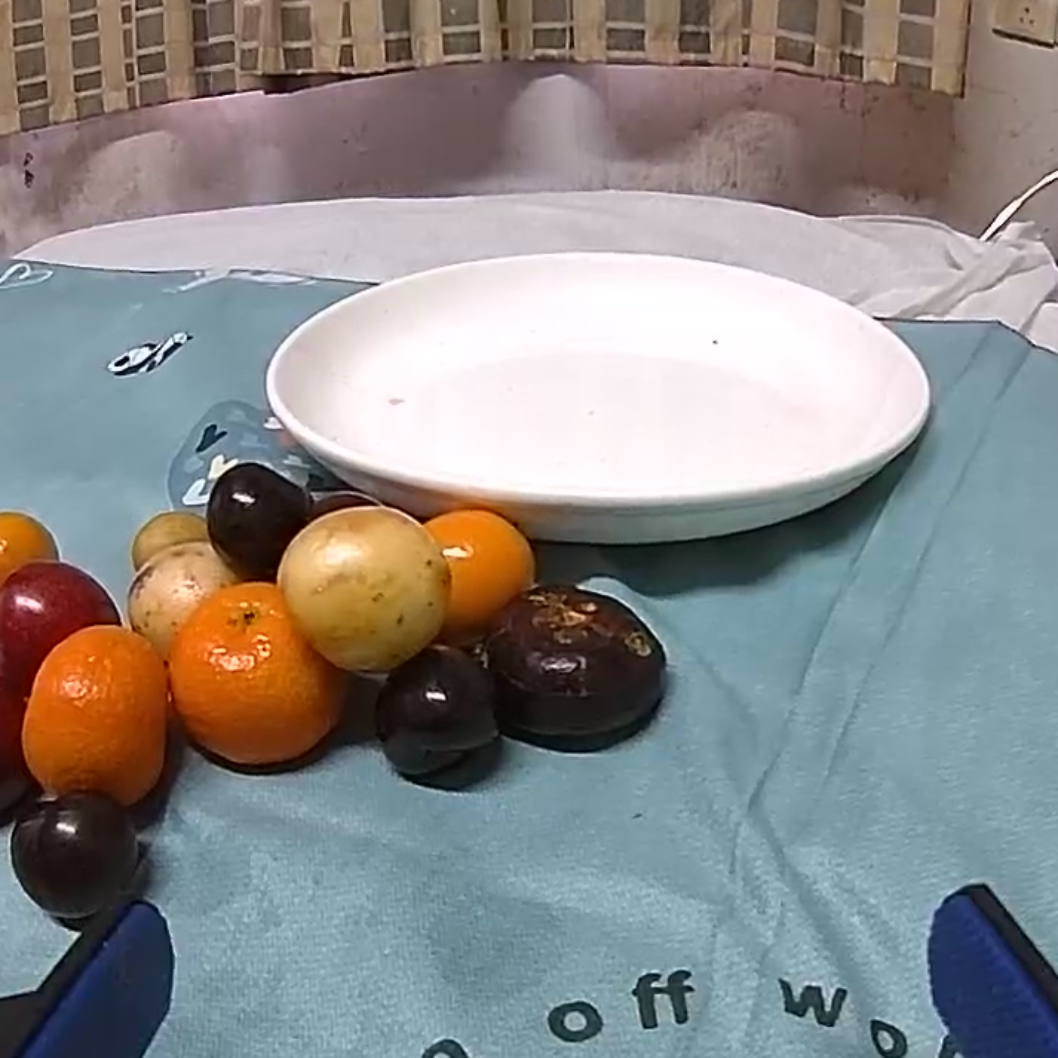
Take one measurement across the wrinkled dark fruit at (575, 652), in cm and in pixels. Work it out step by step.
Physical span ≈ 4.2 cm
Opposite edges: (575, 586), (575, 751)
Apparent span = 751 - 586 = 165 px
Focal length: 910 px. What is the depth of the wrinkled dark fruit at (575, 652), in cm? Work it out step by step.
Distance = focal length * physical span / apparent span = 910 * 4.2 / 165 = 23.2 cm
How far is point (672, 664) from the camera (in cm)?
24.5
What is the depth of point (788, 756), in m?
0.22
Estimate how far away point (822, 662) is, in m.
0.24
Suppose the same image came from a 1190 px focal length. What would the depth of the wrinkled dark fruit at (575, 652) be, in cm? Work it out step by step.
Distance = focal length * physical span / apparent span = 1190 * 4.2 / 165 = 30.3 cm
